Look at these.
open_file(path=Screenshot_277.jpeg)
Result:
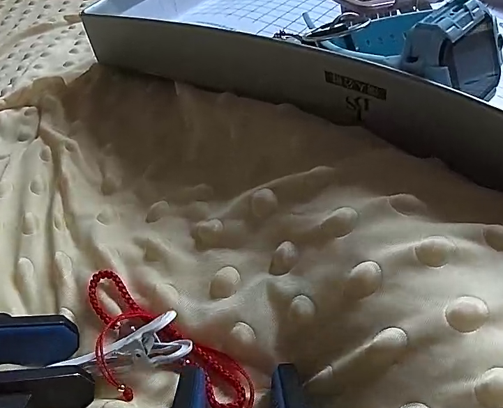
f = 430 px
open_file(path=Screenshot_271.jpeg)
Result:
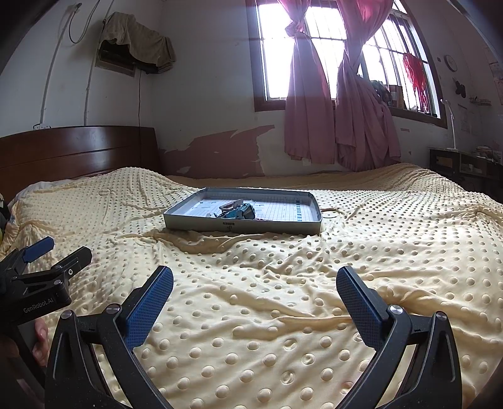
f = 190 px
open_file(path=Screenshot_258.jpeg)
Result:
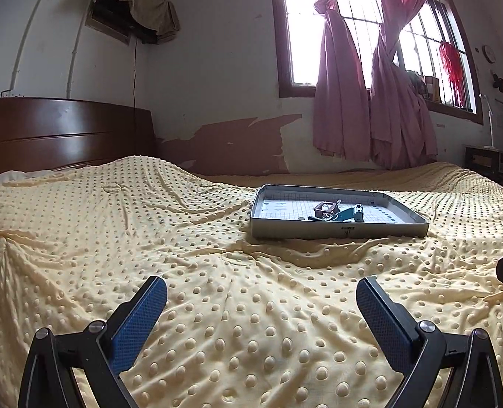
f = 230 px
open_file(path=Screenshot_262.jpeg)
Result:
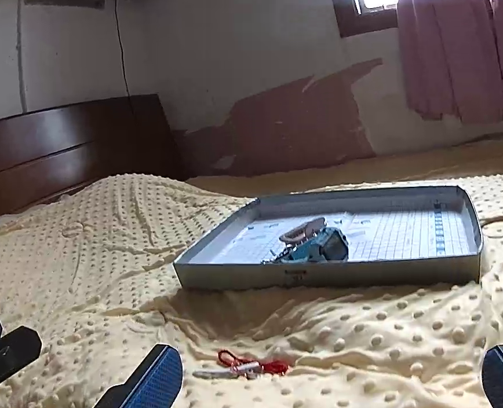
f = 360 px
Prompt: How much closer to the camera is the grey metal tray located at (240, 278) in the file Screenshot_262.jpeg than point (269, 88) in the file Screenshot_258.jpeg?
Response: 0.903 meters

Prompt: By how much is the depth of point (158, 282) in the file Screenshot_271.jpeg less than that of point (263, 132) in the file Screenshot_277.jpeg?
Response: 0.074 meters

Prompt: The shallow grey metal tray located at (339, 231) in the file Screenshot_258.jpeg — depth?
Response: around 0.358 meters

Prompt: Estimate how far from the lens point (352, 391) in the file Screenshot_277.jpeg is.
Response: around 0.095 meters

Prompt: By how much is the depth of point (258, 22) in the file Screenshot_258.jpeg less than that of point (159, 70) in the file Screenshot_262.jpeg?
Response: 0.437 meters

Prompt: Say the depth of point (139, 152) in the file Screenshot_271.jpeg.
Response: around 1.212 meters

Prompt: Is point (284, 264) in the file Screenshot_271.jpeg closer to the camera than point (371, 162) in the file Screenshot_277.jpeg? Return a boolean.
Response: false

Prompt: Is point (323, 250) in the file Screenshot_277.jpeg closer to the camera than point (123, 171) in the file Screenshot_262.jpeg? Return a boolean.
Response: true

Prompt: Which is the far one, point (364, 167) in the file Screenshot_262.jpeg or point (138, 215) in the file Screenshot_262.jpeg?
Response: point (364, 167) in the file Screenshot_262.jpeg

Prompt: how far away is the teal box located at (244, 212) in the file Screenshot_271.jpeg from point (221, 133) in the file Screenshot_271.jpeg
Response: around 1.180 meters

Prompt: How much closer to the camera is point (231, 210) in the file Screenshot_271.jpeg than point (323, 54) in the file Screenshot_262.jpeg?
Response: 0.843 meters

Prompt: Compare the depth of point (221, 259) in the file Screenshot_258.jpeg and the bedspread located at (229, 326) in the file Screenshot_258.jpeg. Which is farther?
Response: point (221, 259) in the file Screenshot_258.jpeg

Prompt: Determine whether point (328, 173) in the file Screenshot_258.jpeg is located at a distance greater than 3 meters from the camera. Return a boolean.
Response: false

